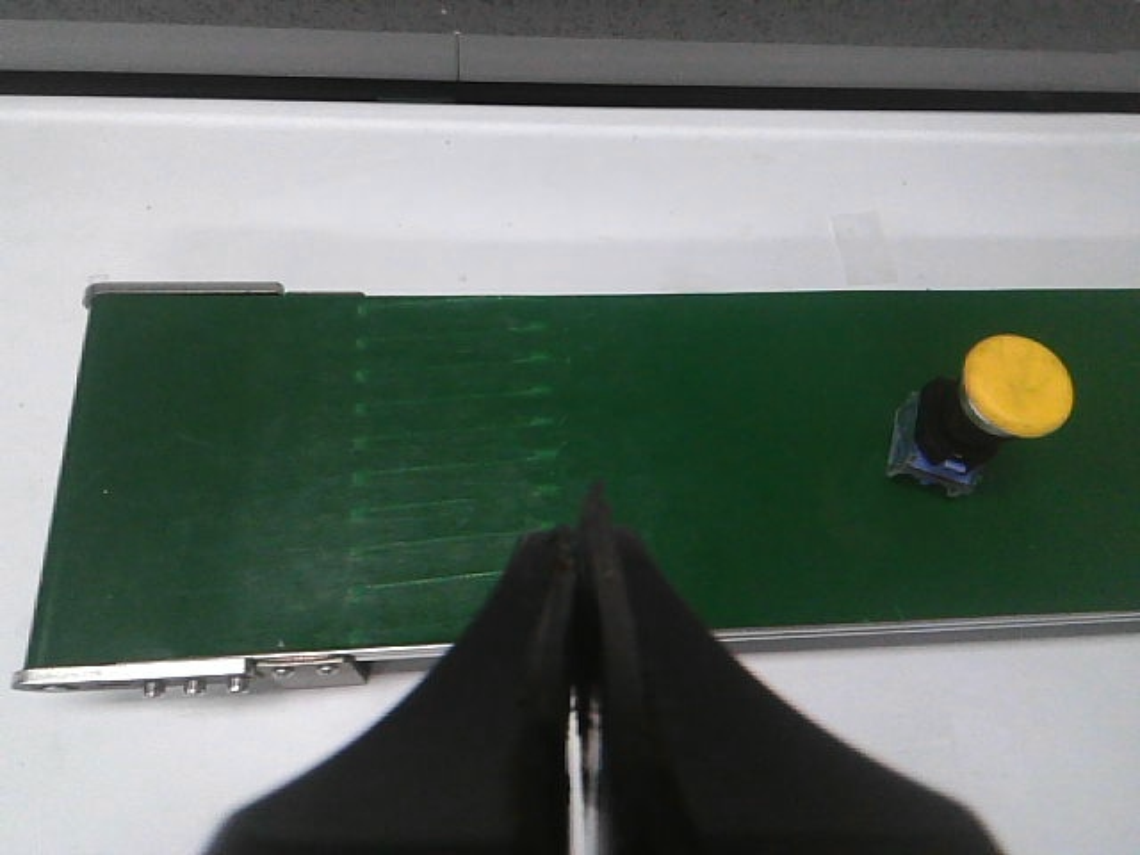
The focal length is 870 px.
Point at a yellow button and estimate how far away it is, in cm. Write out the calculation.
Position in the image: (1016, 382)
Endpoints: (976, 345), (1058, 426)
Apparent size = √((1058 - 976)² + (426 - 345)²) = 115 px
Real size ≈ 3.8 cm
Distance from the camera = focal length × real size / apparent size = 870 × 3.8 / 115 = 28.7 cm
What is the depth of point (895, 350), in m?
0.389
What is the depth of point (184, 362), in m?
0.355
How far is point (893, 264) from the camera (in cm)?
49.2
